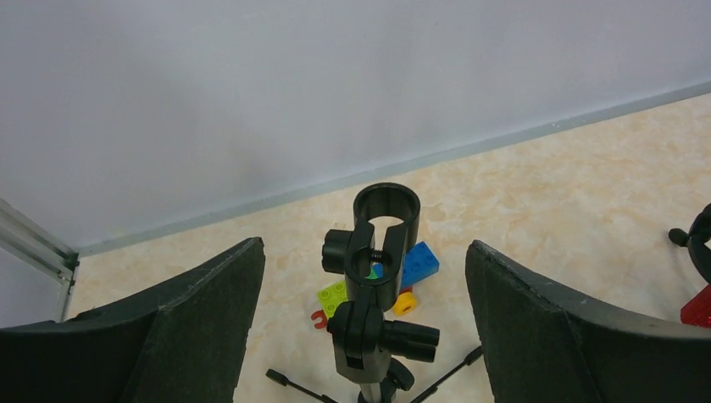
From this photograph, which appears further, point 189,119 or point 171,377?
point 189,119

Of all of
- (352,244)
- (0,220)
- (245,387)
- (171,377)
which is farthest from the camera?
(0,220)

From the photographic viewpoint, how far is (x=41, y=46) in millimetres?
328

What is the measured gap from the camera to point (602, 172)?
492 mm

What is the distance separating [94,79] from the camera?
0.359m

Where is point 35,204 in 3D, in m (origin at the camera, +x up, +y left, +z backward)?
(-0.004, 0.391, -0.448)

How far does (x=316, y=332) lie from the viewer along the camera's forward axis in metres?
0.395

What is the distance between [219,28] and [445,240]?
0.338 metres

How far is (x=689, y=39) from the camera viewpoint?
52.5cm

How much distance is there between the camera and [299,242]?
0.470 meters

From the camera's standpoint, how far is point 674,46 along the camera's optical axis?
528 mm

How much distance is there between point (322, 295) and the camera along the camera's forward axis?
37.0 cm

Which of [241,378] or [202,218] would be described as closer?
[241,378]

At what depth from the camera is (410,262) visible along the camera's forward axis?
0.382 meters

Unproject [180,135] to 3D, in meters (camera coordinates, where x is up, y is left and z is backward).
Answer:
(0.077, 0.206, -0.430)

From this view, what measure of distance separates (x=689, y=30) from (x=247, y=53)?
612mm

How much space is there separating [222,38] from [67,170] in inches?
9.65

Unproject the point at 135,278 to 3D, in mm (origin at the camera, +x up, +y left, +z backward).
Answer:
(-97, 276, -460)

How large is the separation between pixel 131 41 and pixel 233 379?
351 millimetres

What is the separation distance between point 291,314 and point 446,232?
0.210 meters

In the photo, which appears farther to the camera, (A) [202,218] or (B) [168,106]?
(A) [202,218]

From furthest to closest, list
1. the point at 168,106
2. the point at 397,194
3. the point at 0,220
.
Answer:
the point at 0,220 → the point at 168,106 → the point at 397,194

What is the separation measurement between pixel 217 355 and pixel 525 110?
22.37 inches
